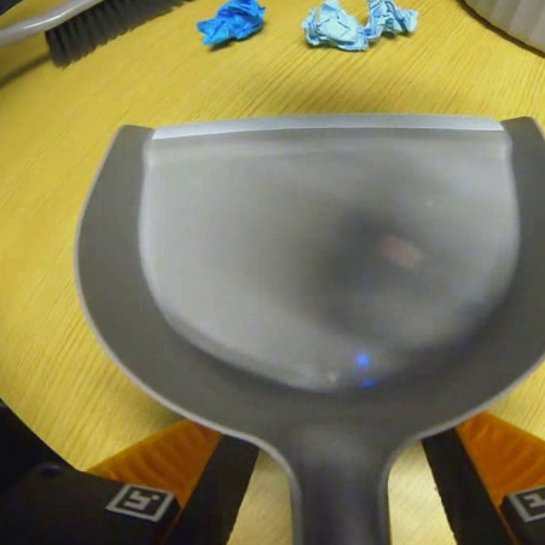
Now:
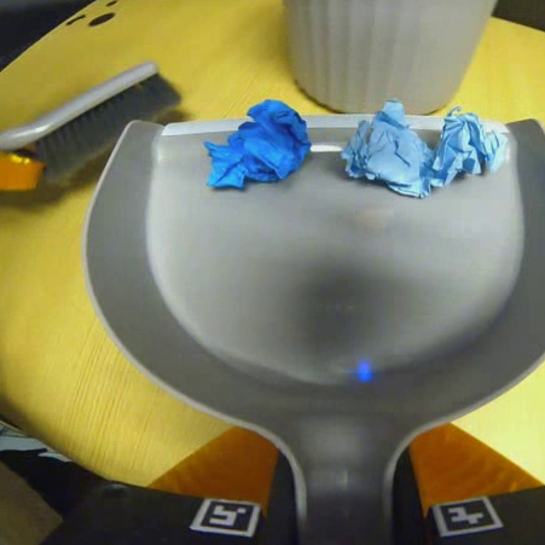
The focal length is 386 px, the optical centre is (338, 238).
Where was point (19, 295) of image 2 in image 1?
[36, 153]
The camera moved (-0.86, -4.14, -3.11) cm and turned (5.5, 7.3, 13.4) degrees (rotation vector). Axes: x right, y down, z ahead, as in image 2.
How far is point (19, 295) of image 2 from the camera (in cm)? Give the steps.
Match in image 1: (36, 153)
Lens distortion: too large to triangulate
Depth ≈ 20.2 cm
